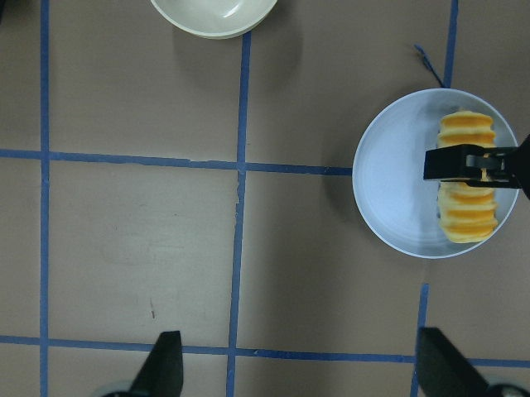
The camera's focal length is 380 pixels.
* **the plate @ [394, 198] lateral side relative to the gripper:** Right.
* **the bread @ [468, 207] lateral side relative to the gripper:** Right.
* **forward distance from the fingertips along the gripper's pointing direction to the bread @ [468, 207]:** 11.2 inches.
* **the plate @ [394, 198] camera distance:** 18.9 inches.
* **tool-frame up/down offset to the bread @ [468, 207]:** Up 0.7 inches.
